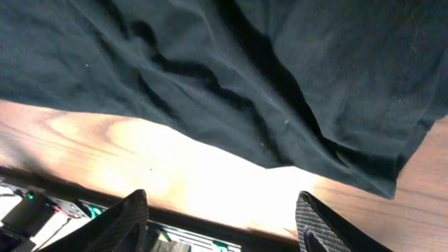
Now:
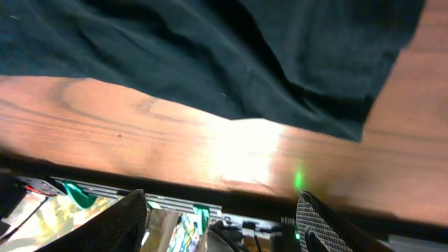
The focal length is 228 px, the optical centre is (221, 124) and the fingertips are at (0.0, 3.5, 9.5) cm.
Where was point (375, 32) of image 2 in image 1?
[411, 104]
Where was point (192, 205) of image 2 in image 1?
[211, 241]
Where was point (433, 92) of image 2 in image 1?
out of view
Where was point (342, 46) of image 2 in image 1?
[378, 112]
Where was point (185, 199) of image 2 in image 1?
[204, 234]
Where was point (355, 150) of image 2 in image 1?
[382, 204]
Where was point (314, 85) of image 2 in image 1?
[348, 142]
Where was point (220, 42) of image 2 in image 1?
[263, 99]
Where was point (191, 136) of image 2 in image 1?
[222, 176]
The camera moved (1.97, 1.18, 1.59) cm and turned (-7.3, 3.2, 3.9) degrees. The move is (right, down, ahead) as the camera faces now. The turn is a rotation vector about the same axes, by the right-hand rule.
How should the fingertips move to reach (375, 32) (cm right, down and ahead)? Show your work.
Same point in image 1: (411, 104)
Lens distortion: small
Without the rotation = (411, 104) rotated by (7.3, -3.2, -3.9) degrees = (392, 63)
Disparity in y = 63 − 32 = 31 px
Pixels from centre = 63 − 124 = -61 px
Depth = (focal length × move down − pixels from centre × move ahead) ÷ disparity = (228 × 1.18 − (-61) × 1.59) ÷ 31 = (269.04 − (-96.99)) ÷ 31 = 366.03 ÷ 31 = 11.8 cm
Right of the camera ≈ 8.1 cm
Down from the camera ≈ -4.9 cm
From the fingertips = (right, down, depth) − fingertips = (8.1, -4.9, 11.8) − (0.0, 3.5, 9.5) = (8.1, -8.4, 2.3) cm
Between the fingers? no
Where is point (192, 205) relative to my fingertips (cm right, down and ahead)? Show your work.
Same point in image 1: (211, 241)
Lens distortion: small
Without the rotation = (211, 241) rotated by (7.3, -3.2, -3.9) degrees = (206, 207)
Disparity in x = 206 − 192 = 14 px
Pixels from centre = 206 − 221 = -15 px
Depth = (focal length × move right − pixels from centre × move ahead) ÷ disparity = (228 × 1.97 − (-15) × 1.59) ÷ 14 = (449.16 − (-23.85)) ÷ 14 = 473.01 ÷ 14 = 33.8 cm
Right of the camera = (x − centre x) × depth ÷ focal length = (192 − 221) × 33.8 ÷ 228 = -4.3 cm
Down from the camera = (y − centre y) × depth ÷ focal length = (205 − 124) × 33.8 ÷ 228 = 12.0 cm
From the fingertips = (right, down, depth) − fingertips = (-4.3, 12.0, 33.8) − (0.0, 3.5, 9.5) = (-4.3, 8.5, 24.3) cm
Between the fingers? no
